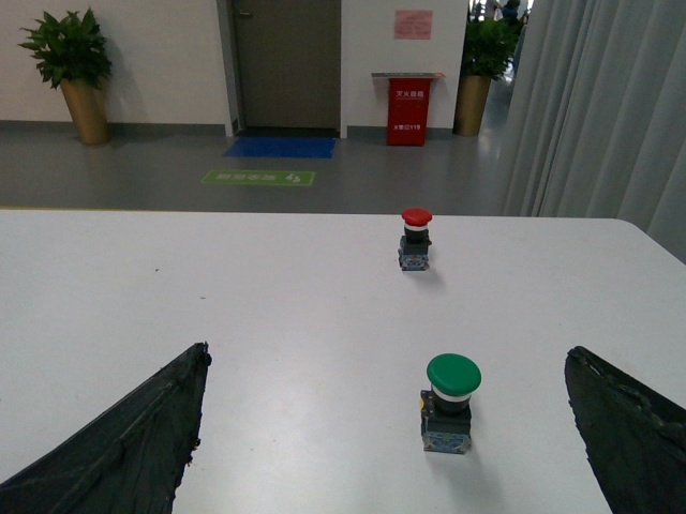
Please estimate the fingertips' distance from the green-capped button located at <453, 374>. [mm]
212 millimeters

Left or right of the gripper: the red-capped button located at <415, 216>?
right

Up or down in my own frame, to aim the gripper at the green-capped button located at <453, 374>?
down

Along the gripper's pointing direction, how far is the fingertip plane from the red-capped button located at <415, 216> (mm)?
408 millimeters

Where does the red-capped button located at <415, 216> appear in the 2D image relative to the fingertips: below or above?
above

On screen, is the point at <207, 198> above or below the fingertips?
above

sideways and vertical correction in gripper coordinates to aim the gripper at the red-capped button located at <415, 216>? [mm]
right: 78 millimeters, then down: 146 millimeters

